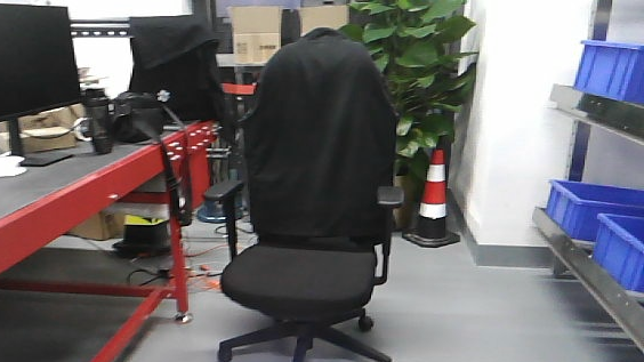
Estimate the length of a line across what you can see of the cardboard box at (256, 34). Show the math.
Real span ≈ 26.6 cm
Edges: (233, 34), (280, 34)
Span in pixels = 280 - 233 = 47 px
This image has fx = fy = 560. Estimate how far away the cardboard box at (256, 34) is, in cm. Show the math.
Distance = focal length × real span / span in pixels = 560 × 26.6 / 47 = 316.9 cm
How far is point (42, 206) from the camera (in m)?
1.35
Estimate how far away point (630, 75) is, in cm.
176.2
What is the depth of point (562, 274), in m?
2.62
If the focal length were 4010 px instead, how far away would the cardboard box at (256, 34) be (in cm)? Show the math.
Distance = focal length × real span / span in pixels = 4010 × 26.6 / 47 = 2269.5 cm
